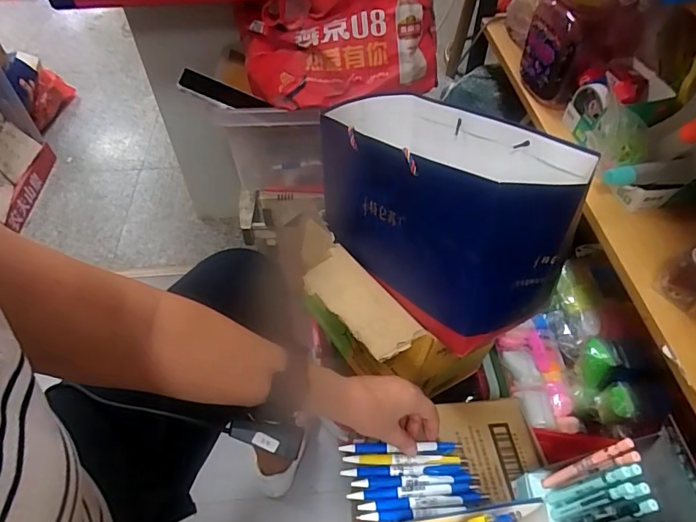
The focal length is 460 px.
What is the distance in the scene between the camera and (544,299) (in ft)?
1.728

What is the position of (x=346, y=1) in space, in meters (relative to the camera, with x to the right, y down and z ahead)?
(-0.002, -0.360, 0.646)

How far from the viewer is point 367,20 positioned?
2.192 ft

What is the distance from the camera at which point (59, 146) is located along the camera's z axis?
1.399m

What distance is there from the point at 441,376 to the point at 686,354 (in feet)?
0.957

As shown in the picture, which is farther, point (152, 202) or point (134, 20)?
point (152, 202)

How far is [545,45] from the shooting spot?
0.695 m

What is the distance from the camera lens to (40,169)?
1281 mm

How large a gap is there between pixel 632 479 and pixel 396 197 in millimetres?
341

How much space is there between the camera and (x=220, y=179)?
108.2 cm

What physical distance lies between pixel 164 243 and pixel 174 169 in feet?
0.934

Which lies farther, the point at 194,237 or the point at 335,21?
the point at 194,237

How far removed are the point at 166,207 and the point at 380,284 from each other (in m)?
0.894

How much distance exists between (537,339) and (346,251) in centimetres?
35.7

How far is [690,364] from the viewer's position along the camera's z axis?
508 mm

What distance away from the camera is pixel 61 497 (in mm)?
243

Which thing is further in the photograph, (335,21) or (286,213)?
(286,213)

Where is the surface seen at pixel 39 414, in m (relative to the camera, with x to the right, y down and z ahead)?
(-0.168, 0.084, 0.254)

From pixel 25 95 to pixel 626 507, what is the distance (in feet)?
5.088

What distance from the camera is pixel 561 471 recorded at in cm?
46.8

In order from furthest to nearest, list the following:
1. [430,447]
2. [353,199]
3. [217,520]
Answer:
[217,520] > [353,199] > [430,447]

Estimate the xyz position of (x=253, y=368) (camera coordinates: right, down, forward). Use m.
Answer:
(-0.085, 0.096, 0.416)

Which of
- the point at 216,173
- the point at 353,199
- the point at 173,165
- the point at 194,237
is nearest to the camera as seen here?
the point at 353,199
